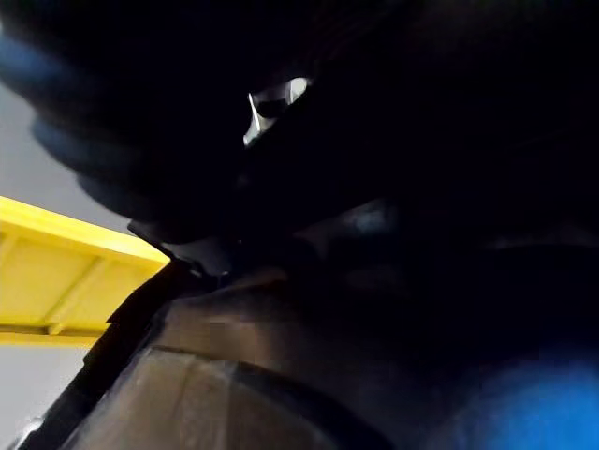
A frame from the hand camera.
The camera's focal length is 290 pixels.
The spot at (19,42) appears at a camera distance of 51 millimeters.
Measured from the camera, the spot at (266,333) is 80 millimeters away.
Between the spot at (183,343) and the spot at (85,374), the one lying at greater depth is the spot at (85,374).
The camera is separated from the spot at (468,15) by 100 millimeters.
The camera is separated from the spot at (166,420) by 77 millimeters.
